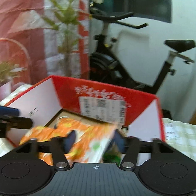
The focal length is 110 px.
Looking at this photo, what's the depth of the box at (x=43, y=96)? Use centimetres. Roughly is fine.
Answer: 29 centimetres.
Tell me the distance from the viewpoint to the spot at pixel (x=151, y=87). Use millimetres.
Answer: 806 millimetres.
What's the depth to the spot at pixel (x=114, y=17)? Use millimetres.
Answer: 550 millimetres.
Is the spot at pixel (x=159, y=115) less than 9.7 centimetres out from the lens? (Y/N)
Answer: N.
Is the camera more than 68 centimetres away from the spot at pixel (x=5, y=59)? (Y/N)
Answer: N.
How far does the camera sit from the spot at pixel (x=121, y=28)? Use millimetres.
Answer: 1012 millimetres.
